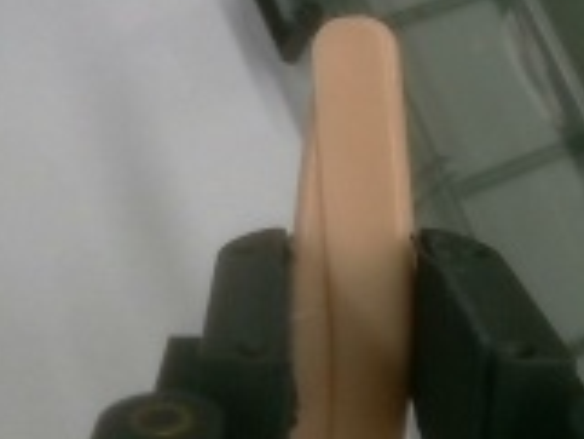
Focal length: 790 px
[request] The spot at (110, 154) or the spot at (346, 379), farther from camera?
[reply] the spot at (110, 154)
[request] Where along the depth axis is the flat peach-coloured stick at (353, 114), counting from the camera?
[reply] 8.7 cm
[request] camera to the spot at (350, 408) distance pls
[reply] 8.6 cm
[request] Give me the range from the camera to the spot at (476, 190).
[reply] 20.2 cm
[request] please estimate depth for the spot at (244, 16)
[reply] 20.6 cm
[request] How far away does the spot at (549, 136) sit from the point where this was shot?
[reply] 20.8 cm
